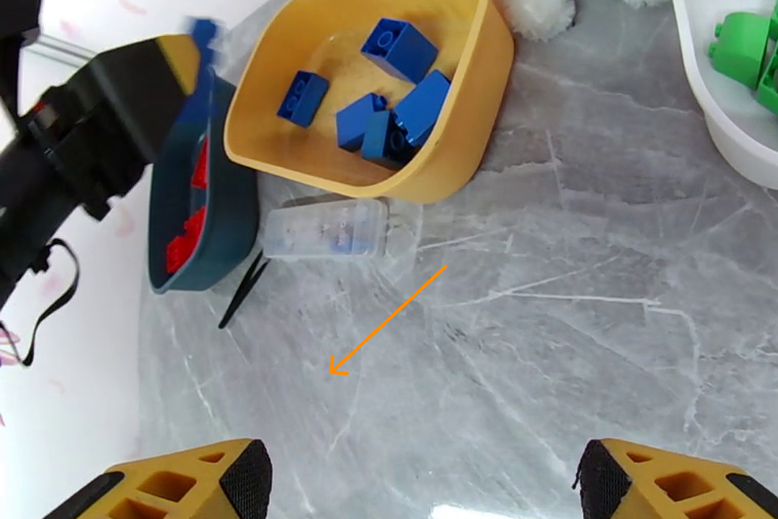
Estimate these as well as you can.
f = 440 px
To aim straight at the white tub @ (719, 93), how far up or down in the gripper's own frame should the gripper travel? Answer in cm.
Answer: up: 8.0
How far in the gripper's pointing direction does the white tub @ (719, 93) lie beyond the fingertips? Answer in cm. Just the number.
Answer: 14.0
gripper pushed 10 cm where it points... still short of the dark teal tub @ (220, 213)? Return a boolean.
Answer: True
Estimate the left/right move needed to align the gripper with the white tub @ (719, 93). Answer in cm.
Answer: right: 15.9
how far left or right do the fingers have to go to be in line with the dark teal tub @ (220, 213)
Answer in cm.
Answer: left: 17.8
